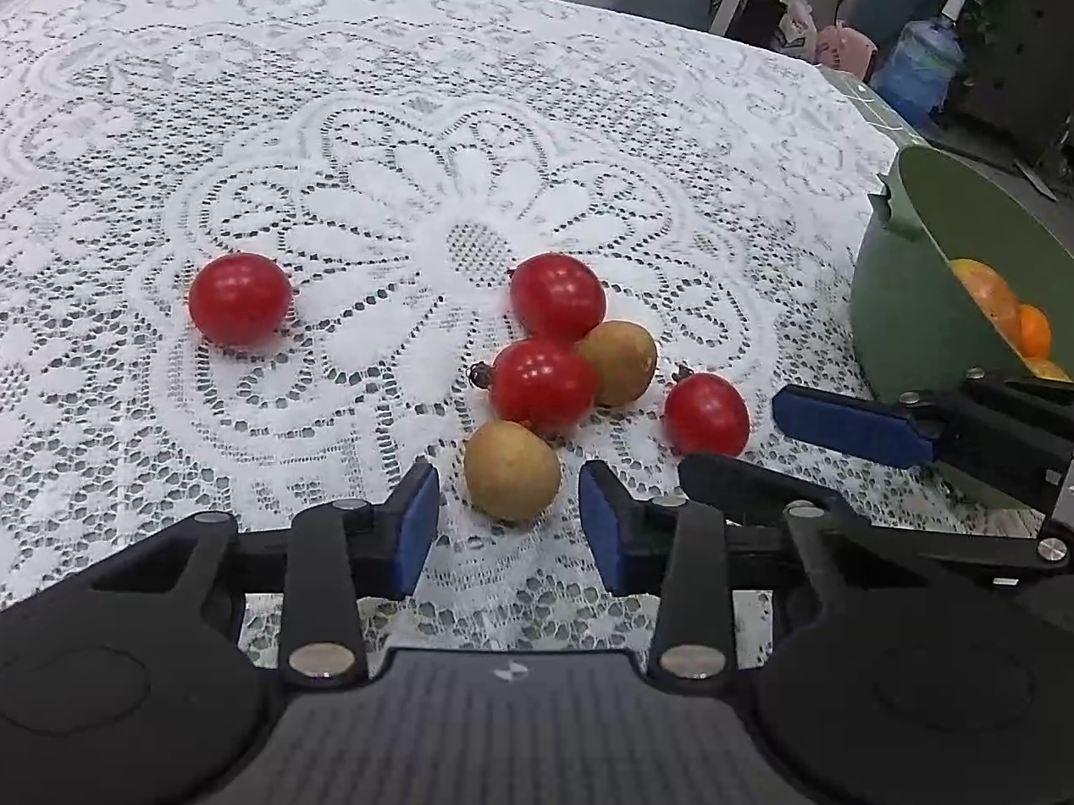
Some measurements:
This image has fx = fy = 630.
If depth keying removed only the more distant of the small tan fruit at column 513, row 473 and the orange at column 979, row 278, would the orange at column 979, row 278 disappear from the picture? Answer: yes
To slide the green bowl at column 918, row 324 toward the centre of the photo, which side of it should you push on, right or left? Answer: right
If an outpainting tool extended the scene outward past the small tan fruit at column 513, row 473, away from the orange at column 979, row 278, which border would grow, right or left? Answer: left
